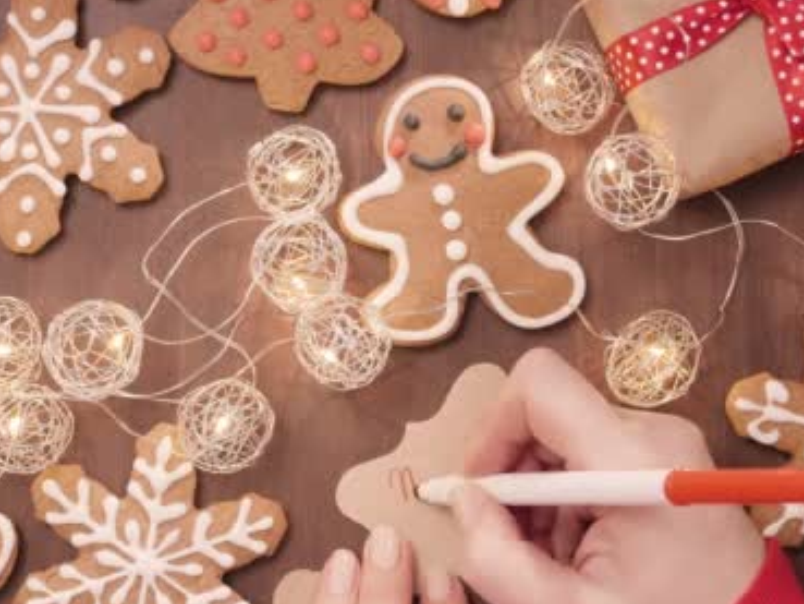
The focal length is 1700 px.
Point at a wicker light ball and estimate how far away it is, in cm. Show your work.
Location: (652, 360)
Endpoints: (617, 397), (689, 323)
Apparent span = √((689 − 617)² + (397 − 323)²) = 103 px
Actual span ≈ 3.4 cm
Depth = focal length × actual span ÷ apparent span = 1700 × 3.4 ÷ 103 = 56.1 cm
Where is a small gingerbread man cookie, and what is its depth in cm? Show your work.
Location: (458, 216)
Endpoints: (408, 86), (515, 325)
Apparent span = √((515 − 408)² + (325 − 86)²) = 262 px
Actual span ≈ 8.8 cm
Depth = focal length × actual span ÷ apparent span = 1700 × 8.8 ÷ 262 = 57.1 cm
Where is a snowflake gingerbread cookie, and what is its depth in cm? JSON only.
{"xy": [35, 110], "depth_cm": 58.3}
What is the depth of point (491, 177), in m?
0.57
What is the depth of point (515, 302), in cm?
57.0
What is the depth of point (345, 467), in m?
0.57
